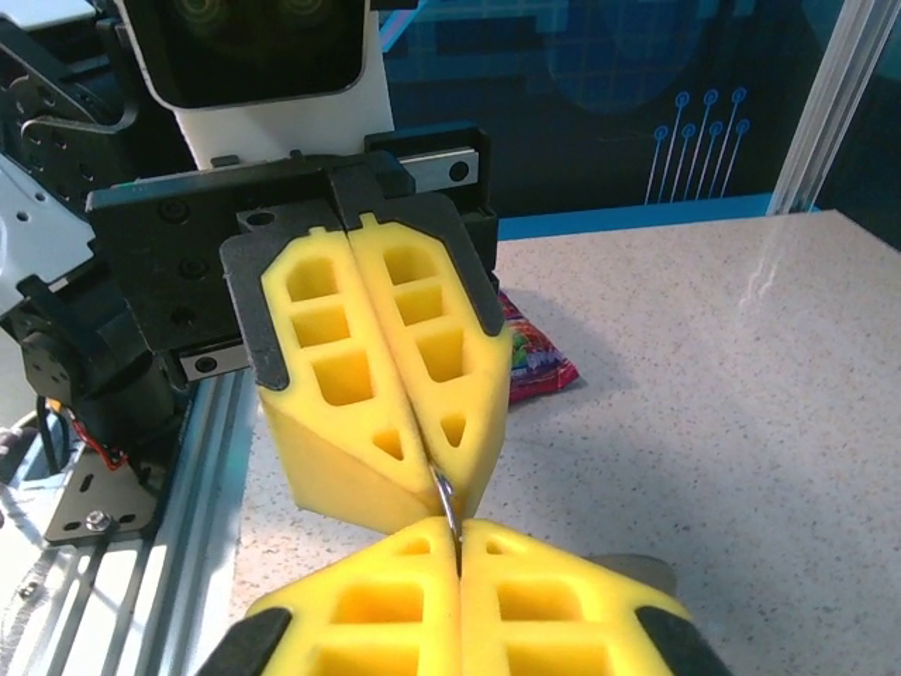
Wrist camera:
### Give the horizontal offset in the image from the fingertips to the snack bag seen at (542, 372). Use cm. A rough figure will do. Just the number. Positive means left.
-7

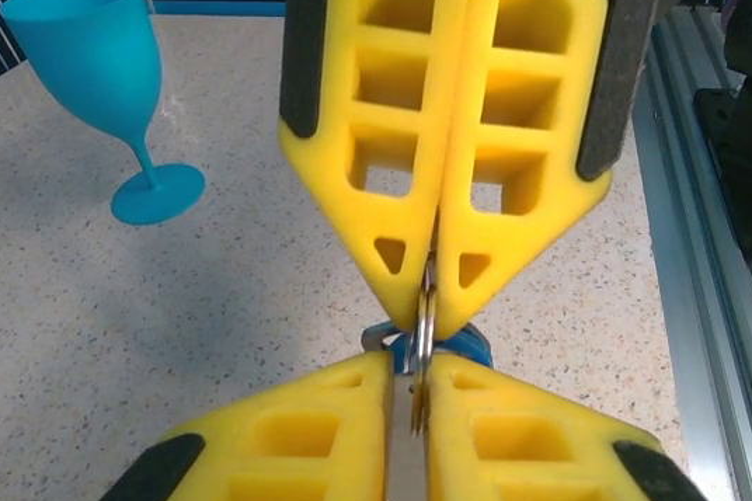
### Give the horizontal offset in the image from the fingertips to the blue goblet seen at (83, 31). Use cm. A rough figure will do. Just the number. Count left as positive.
+19

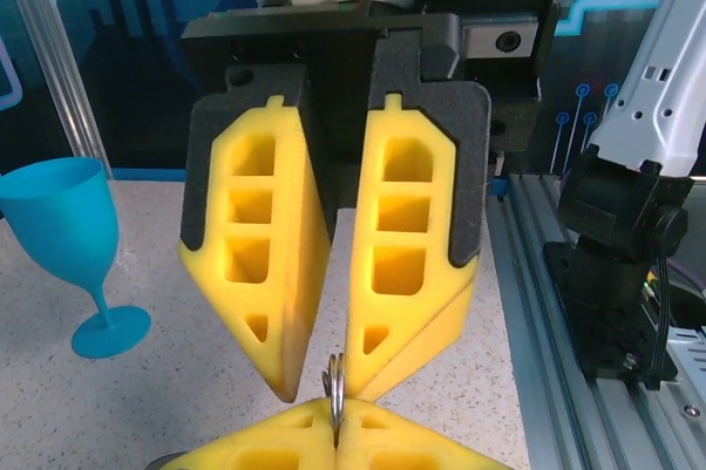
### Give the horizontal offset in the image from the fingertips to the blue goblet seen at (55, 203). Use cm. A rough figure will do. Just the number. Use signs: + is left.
+21

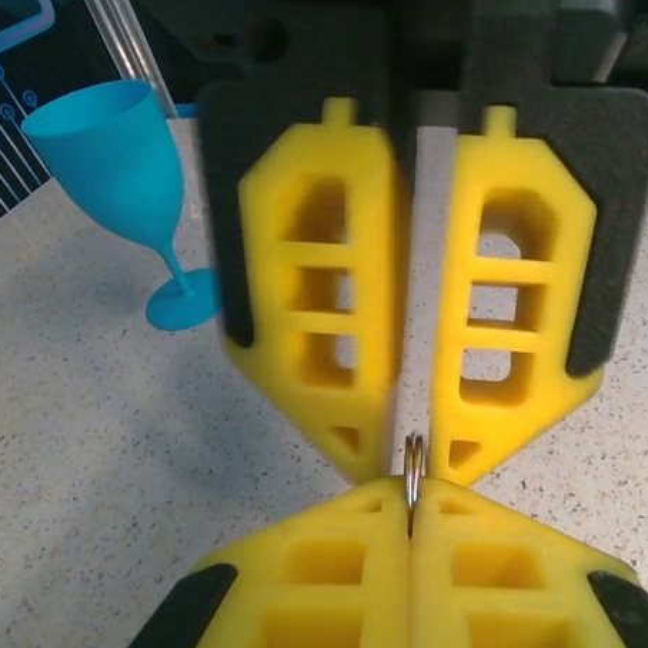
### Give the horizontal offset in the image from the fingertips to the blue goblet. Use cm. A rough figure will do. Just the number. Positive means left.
+18

